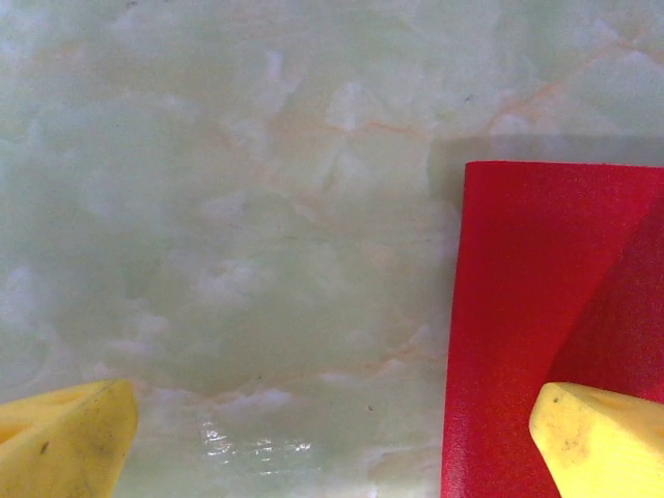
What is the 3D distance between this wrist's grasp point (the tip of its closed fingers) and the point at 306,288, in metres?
0.022

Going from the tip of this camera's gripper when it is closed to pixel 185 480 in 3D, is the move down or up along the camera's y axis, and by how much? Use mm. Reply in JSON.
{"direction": "down", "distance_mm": 29}

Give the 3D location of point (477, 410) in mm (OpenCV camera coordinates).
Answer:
(34, 38, 95)

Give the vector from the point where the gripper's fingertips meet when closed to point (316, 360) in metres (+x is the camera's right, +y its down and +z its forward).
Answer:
(-0.005, -0.002, 0.007)

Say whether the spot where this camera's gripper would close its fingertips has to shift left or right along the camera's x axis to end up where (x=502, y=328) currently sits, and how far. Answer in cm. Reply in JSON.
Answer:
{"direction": "right", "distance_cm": 3.8}

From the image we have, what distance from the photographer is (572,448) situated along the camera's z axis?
0.083 meters

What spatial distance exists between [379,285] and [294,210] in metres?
0.028

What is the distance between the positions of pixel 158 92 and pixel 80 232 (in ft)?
0.127

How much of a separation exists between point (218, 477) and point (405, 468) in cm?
4.8

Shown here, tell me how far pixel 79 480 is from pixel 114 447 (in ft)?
0.037

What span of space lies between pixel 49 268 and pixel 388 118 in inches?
3.56

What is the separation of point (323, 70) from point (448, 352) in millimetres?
76

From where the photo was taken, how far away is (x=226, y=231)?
0.099m

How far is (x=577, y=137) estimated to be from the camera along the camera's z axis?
10.1cm

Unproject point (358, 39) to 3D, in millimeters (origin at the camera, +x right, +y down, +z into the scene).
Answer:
(6, -50, 98)

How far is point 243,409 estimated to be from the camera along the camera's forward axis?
102 millimetres

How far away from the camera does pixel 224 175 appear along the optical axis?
9.9 cm

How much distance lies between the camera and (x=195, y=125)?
9.8cm

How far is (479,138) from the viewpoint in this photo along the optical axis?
3.94 inches

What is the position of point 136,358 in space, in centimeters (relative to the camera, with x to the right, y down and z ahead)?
(-4.8, 2.7, 10.0)

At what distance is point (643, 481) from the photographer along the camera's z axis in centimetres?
6.5

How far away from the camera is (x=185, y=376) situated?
101mm
